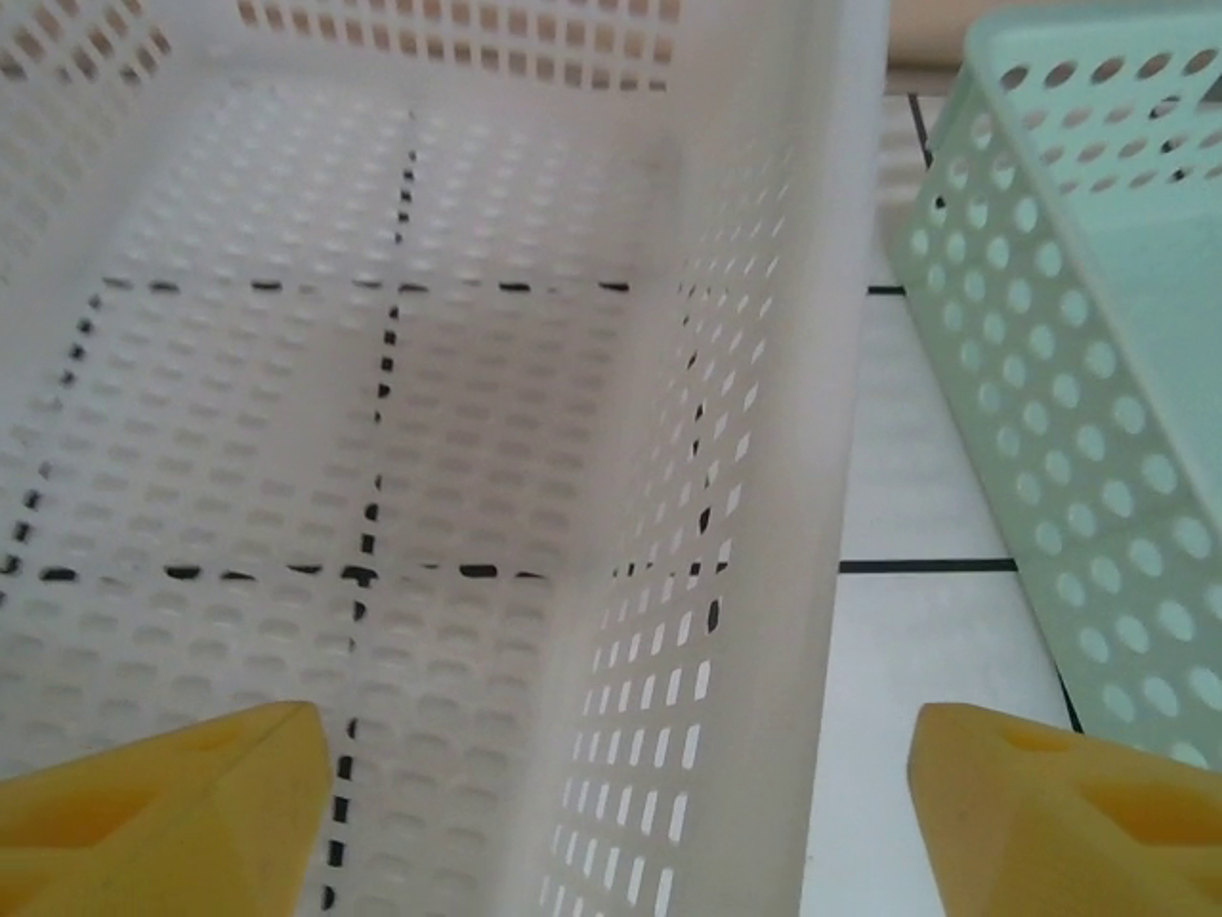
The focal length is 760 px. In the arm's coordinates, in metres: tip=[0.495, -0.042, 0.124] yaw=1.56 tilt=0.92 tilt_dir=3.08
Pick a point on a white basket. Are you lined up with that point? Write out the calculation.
White basket: pixel (430, 325)
Going straight down, the gripper lands at: (590, 782)
Error right in the image: about -0.053 m
Error up in the image: about 0.138 m
Image right, in the arm's axes = (cos(yaw), sin(yaw)) = (cos(1.56), sin(1.56)) = (0.011, 1.000)
Image up, in the arm's axes = (-sin(yaw), cos(yaw)) = (-1.000, 0.011)
Move = error right * image right + error up * image up = -0.053 * (0.011, 1.000) + 0.138 * (-1.000, 0.011) = (-0.139, -0.051) m
Target = tip + move = (0.495, -0.042) + (-0.139, -0.051) = (0.356, -0.093) m
Length of the move = sqrt((-0.139)^2 + (-0.051)^2) = 0.148 m
Lined up (within 0.02 m)? 0.148 >= 0.02, so no
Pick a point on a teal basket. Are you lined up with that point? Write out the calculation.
Teal basket: pixel (1058, 258)
Going straight down, the gripper lands at: (590, 782)
Error right in the image: about 0.111 m
Error up in the image: about 0.116 m
Image right, in the arm's axes = (cos(yaw), sin(yaw)) = (cos(1.56), sin(1.56)) = (0.011, 1.000)
Image up, in the arm's axes = (-sin(yaw), cos(yaw)) = (-1.000, 0.011)
Move = error right * image right + error up * image up = 0.111 * (0.011, 1.000) + 0.116 * (-1.000, 0.011) = (-0.115, 0.112) m
Target = tip + move = (0.495, -0.042) + (-0.115, 0.112) = (0.380, 0.070) m
Length of the move = sqrt((-0.115)^2 + 0.112^2) = 0.161 m
Lined up (within 0.02 m)? 0.161 >= 0.02, so no
